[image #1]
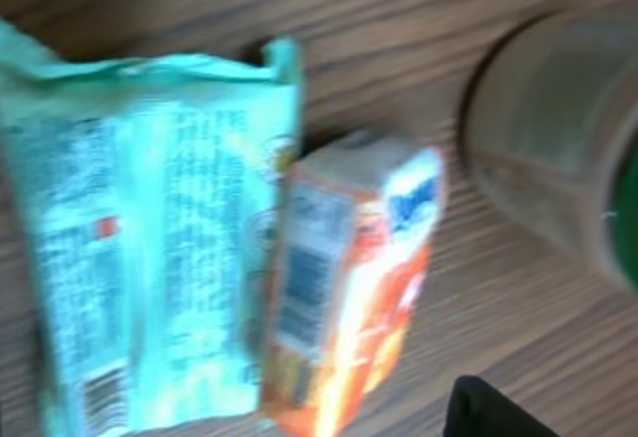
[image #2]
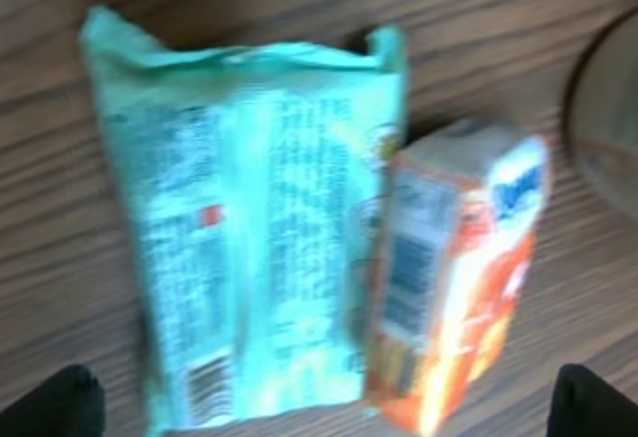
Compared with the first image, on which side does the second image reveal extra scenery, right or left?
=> left
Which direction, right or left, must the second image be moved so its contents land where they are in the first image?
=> left
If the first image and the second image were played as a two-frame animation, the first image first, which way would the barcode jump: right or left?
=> right
